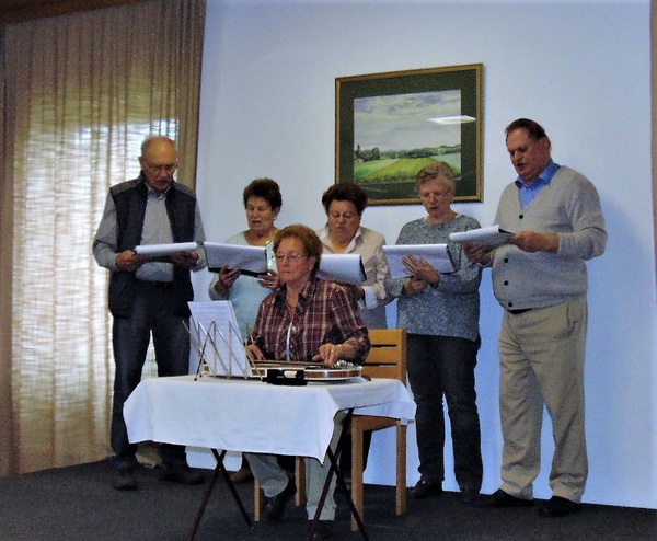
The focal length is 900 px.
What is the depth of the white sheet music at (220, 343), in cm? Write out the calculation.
Opposite edges: (206, 301), (230, 377)
True span ≈ 26.4 cm
Span in pixels = √((230 - 206)² + (377 - 301)²) = 80 px
Depth = focal length · true span / span in pixels = 900 · 26.4 / 80 = 297.0 cm
